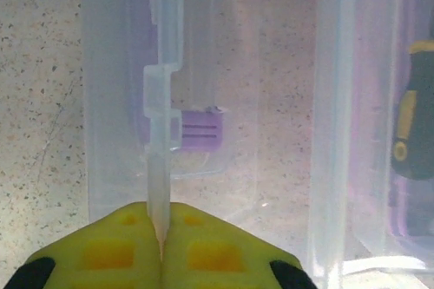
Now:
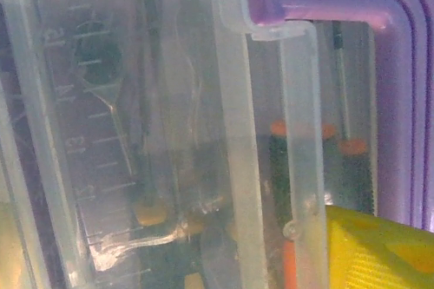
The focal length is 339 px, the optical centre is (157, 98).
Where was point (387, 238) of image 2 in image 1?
on the gripper
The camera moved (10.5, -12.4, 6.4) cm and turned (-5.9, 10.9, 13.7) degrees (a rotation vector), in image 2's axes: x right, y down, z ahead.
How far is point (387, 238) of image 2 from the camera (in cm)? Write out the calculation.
In image 1: it moves with the camera, so can't triangulate
Depth by eye ≈ 7.0 cm
